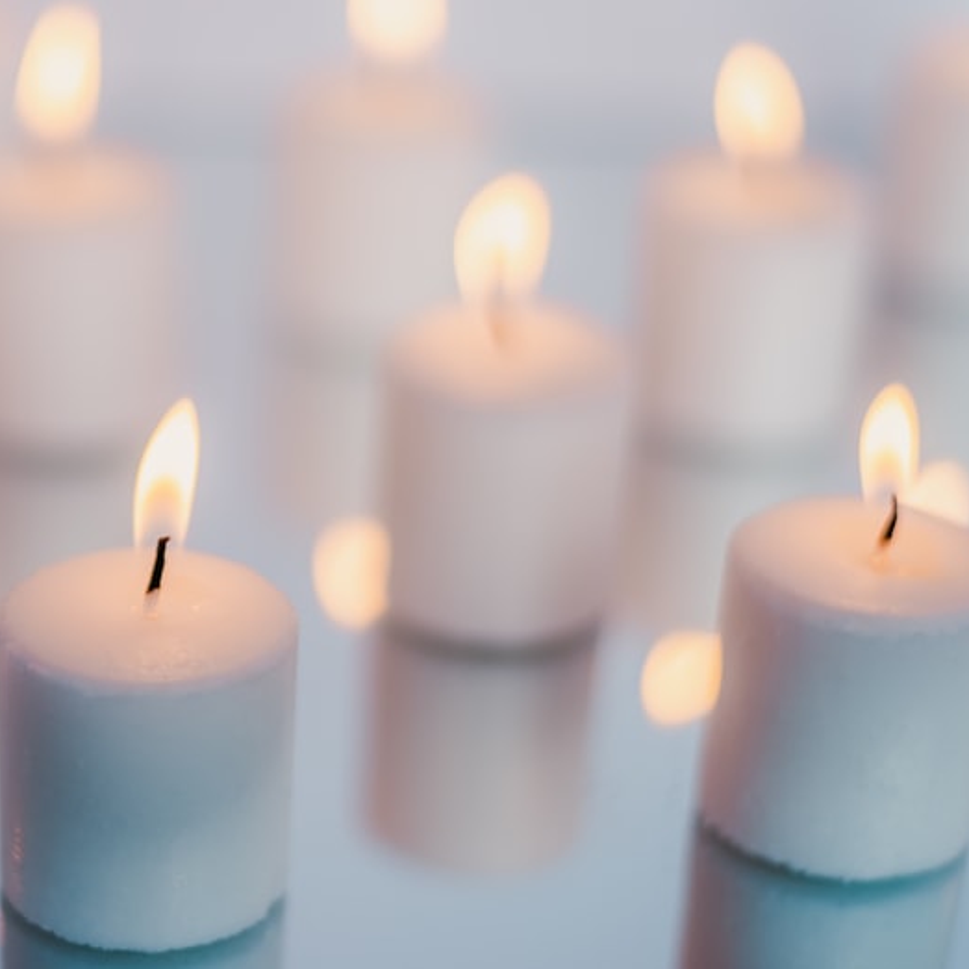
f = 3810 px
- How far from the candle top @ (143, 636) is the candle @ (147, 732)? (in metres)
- Around 0.015 metres.
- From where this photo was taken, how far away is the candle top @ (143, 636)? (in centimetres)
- The candle top @ (143, 636) sits about 48.6 centimetres away.
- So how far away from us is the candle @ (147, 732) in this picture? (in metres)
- Close to 0.477 metres.
